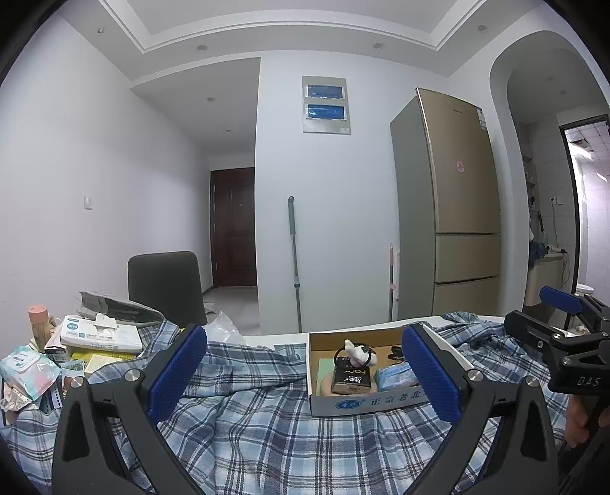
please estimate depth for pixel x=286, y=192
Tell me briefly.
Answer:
Roughly 144 centimetres.
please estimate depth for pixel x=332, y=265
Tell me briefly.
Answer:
Roughly 149 centimetres.
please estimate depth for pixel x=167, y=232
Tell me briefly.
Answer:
Roughly 245 centimetres.
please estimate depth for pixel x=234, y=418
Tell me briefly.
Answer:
Roughly 24 centimetres.
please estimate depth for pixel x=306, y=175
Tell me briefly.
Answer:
Roughly 144 centimetres.
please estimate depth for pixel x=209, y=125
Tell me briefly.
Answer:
Roughly 262 centimetres.
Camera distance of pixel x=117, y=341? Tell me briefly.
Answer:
30 centimetres or so.
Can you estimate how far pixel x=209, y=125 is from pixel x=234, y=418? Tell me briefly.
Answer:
About 332 centimetres apart.
